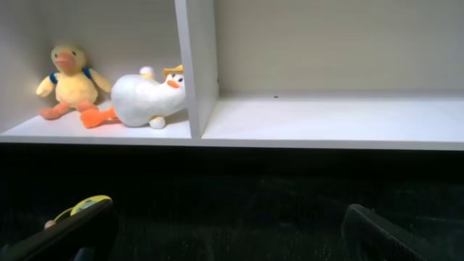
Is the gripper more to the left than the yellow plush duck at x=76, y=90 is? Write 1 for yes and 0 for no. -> 0
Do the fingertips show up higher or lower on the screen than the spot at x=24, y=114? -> Lower.
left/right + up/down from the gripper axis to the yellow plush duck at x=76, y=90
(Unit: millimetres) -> Left 265 millimetres, down 52 millimetres.
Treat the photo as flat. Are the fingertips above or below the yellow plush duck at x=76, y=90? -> Below.
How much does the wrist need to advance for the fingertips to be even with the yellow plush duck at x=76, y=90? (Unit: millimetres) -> 304 millimetres.
